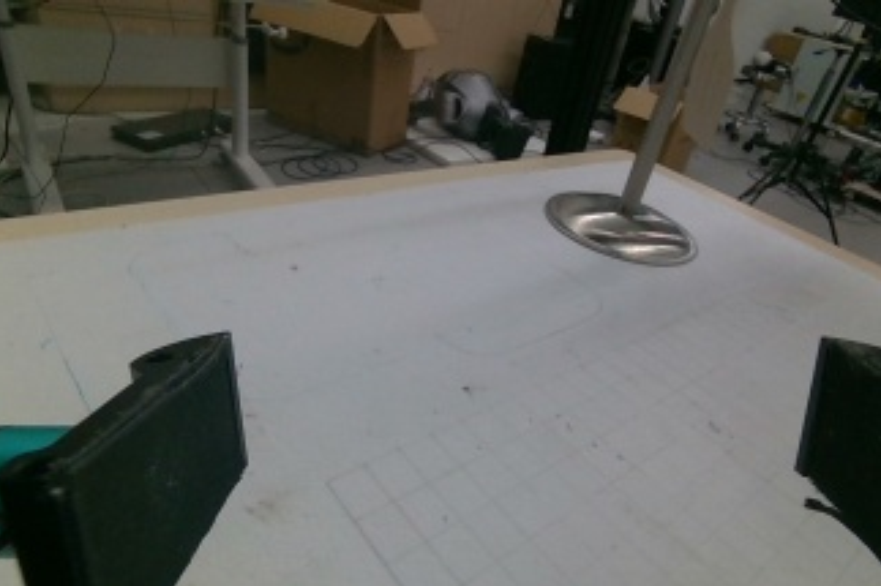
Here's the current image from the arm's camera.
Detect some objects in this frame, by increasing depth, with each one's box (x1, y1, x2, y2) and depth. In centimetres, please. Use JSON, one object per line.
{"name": "round metal stand base", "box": [546, 194, 698, 267], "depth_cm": 55.4}
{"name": "black flat device", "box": [112, 109, 232, 153], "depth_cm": 202.8}
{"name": "cardboard box", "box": [251, 0, 436, 153], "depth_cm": 221.0}
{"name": "black tripod", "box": [739, 44, 862, 245], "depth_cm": 304.8}
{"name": "office chair", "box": [723, 52, 791, 153], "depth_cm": 355.1}

